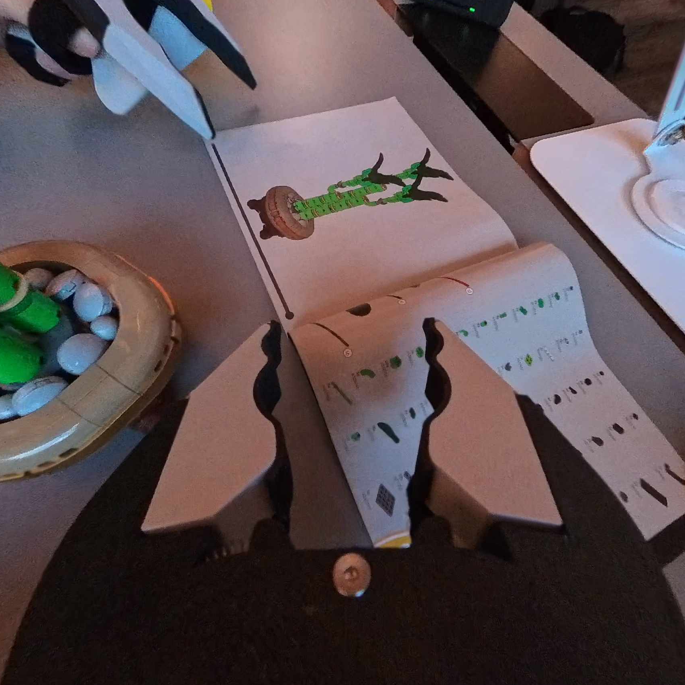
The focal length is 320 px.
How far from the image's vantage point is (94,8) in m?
0.180

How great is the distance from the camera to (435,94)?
0.311 metres

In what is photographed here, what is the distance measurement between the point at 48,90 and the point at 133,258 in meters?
0.199

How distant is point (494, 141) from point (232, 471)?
1.104 ft

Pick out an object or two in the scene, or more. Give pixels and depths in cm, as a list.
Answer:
- desk (172, 198): 23.7 cm
- booklet (368, 248): 22.4 cm

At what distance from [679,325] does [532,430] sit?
0.220 meters

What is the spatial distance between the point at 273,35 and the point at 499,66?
236 mm

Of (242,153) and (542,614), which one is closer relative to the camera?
(542,614)

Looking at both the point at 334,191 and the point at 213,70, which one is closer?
the point at 334,191

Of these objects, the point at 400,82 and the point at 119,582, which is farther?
the point at 400,82

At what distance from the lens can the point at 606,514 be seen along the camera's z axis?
59mm

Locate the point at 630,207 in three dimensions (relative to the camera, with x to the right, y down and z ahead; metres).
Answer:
(0.232, -0.108, 0.252)

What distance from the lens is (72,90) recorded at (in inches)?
11.16

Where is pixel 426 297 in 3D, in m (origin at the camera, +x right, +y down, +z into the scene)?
(0.047, -0.025, 0.179)

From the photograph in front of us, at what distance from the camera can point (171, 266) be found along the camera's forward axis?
212 mm

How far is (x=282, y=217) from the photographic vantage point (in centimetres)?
23.3

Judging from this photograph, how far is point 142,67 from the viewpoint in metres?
0.196

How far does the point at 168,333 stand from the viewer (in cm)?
14.3
